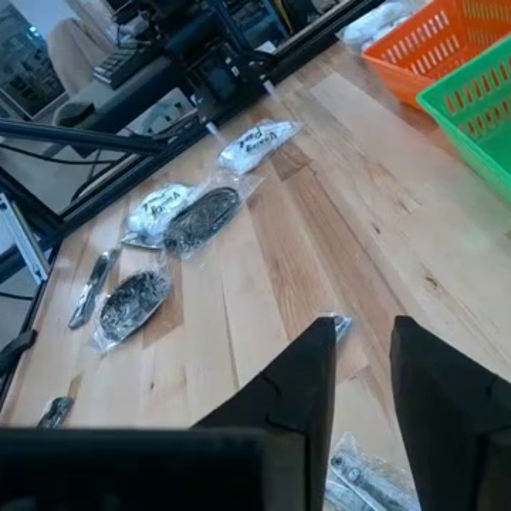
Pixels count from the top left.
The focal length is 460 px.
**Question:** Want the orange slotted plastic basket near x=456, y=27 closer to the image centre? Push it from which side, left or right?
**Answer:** Right.

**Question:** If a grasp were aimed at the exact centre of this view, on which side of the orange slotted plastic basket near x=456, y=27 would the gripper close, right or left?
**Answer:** Left.

